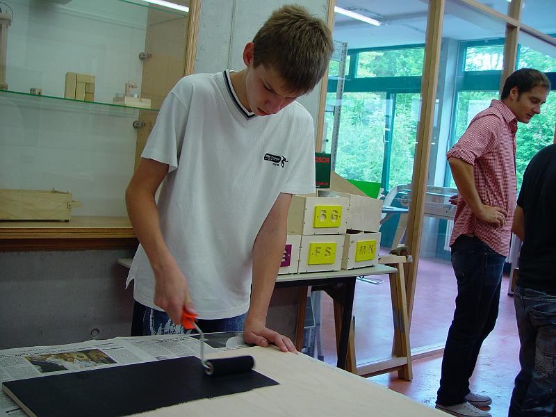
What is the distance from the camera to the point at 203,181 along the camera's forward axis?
1.48 m

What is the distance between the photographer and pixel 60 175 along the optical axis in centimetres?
248

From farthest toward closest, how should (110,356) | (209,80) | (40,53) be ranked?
(40,53) > (209,80) > (110,356)

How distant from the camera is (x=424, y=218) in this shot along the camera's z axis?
160 inches

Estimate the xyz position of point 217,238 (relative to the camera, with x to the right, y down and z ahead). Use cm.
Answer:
(-15, 8, 152)

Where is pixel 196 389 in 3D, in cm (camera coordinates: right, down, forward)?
(-15, 33, 107)

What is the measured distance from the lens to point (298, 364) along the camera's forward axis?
1.29 m

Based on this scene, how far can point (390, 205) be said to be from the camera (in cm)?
393

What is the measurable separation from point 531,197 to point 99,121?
71.3 inches

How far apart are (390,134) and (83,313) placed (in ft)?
7.42

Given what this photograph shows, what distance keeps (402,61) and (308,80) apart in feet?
9.01

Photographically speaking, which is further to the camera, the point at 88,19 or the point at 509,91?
the point at 509,91

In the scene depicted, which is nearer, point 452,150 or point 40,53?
point 40,53

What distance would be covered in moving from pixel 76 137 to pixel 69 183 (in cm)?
20

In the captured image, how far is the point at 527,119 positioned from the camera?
122 inches

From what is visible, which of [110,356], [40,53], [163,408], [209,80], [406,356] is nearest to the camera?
[163,408]

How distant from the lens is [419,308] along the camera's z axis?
13.6 ft

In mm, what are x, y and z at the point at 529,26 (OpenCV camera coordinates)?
(2004, -1446, 4730)

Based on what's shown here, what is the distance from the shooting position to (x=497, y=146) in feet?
9.61

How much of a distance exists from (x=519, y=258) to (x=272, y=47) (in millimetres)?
1627

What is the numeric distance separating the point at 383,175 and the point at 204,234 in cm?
253

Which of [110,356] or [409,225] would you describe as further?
[409,225]

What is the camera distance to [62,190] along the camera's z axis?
249cm
